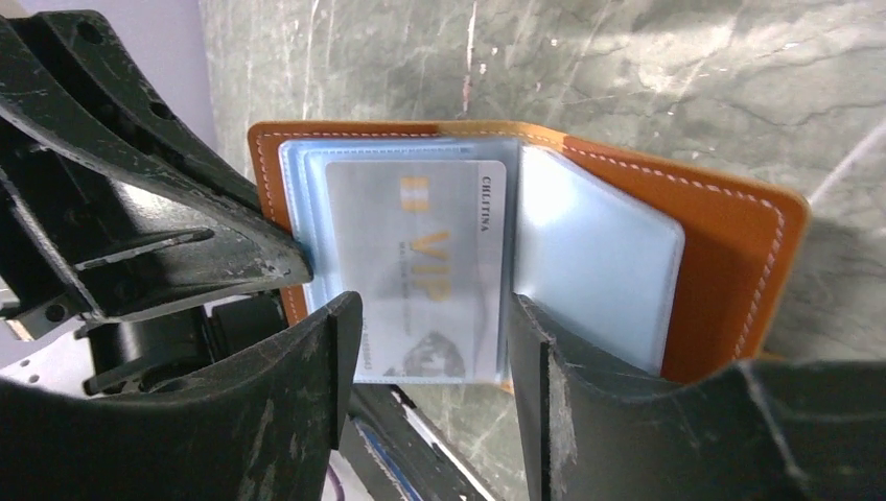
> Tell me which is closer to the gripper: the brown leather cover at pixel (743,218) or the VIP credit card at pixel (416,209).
the VIP credit card
